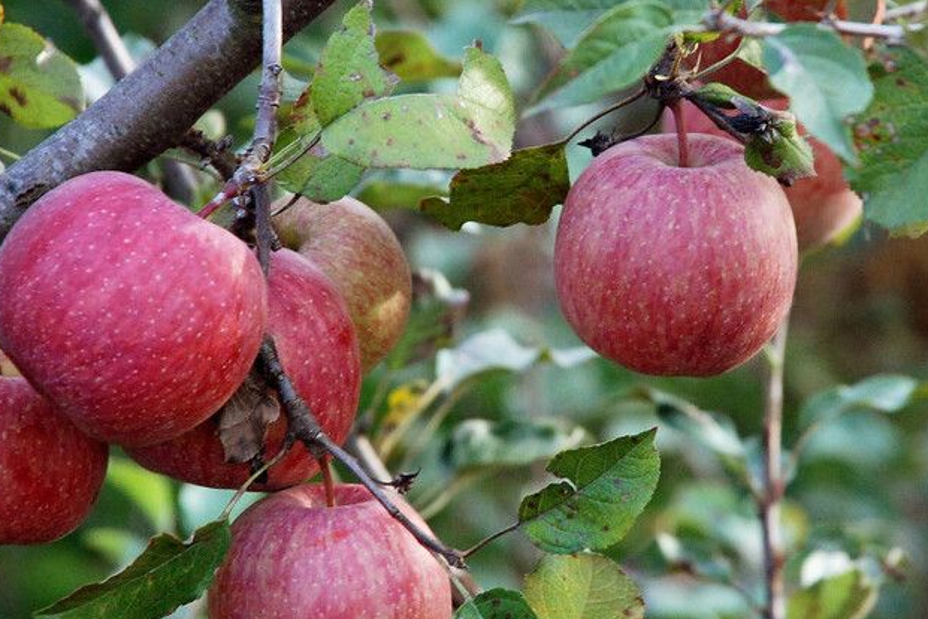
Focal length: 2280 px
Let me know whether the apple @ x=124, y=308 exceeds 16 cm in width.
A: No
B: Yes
A
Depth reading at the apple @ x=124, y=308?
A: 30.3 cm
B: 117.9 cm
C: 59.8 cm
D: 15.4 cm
C
